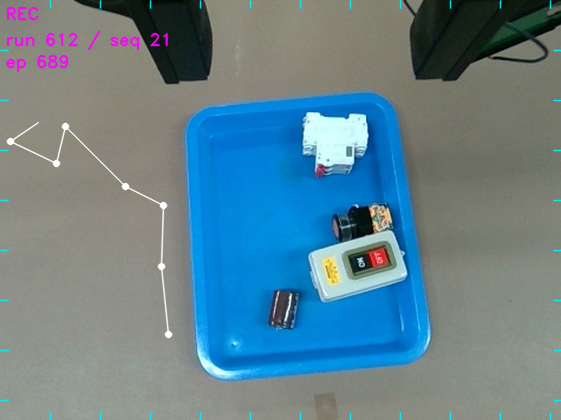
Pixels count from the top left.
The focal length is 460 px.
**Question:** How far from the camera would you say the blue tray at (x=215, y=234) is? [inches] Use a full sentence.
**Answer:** The camera sees the blue tray at (x=215, y=234) at a depth of 22.3 inches.

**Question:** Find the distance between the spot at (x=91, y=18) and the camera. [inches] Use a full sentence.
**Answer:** By my estimate, the spot at (x=91, y=18) is 25.8 inches from the camera.

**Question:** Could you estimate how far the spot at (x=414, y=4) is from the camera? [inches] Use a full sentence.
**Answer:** The camera is separated from the spot at (x=414, y=4) by 25.5 inches.

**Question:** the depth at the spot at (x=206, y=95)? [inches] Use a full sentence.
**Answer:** The camera sees the spot at (x=206, y=95) at a depth of 24.3 inches.

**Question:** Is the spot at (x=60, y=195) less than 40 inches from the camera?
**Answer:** yes

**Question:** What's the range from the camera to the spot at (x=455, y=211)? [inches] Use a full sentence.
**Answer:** The spot at (x=455, y=211) lies at roughly 22.4 inches from the camera.

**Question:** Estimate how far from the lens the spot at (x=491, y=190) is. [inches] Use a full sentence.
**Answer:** Relative to the camera, the spot at (x=491, y=190) sits at a depth of 22.6 inches.

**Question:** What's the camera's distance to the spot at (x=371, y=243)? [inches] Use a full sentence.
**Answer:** Measured from the camera, the spot at (x=371, y=243) is 20.0 inches away.

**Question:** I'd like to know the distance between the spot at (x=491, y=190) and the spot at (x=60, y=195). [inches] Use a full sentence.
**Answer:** The direct distance between the spot at (x=491, y=190) and the spot at (x=60, y=195) works out to 21.6 inches.

